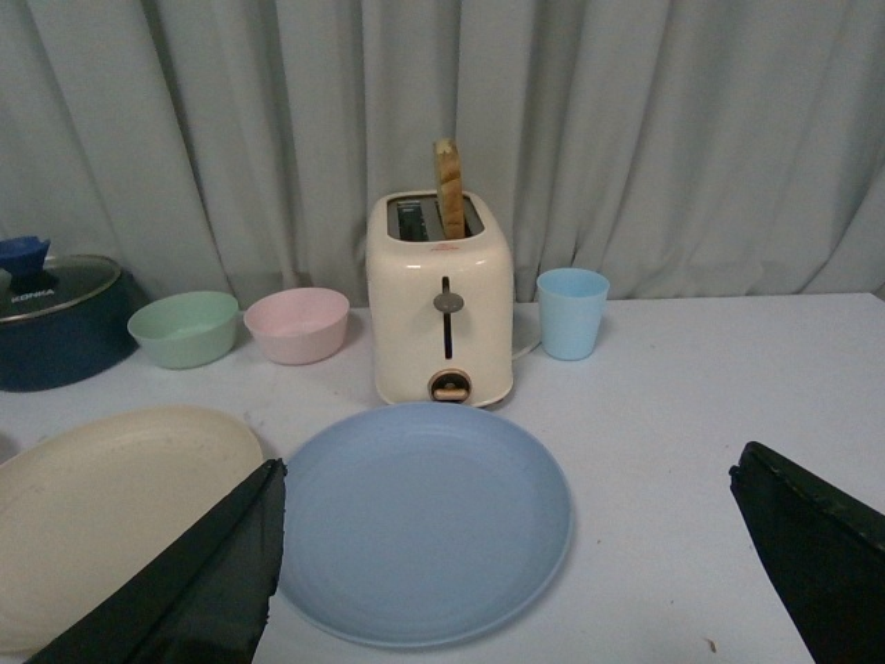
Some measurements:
The planar move that aligns the end effector with the blue plate at (x=422, y=519) is 2.4 cm left and 25.8 cm down.
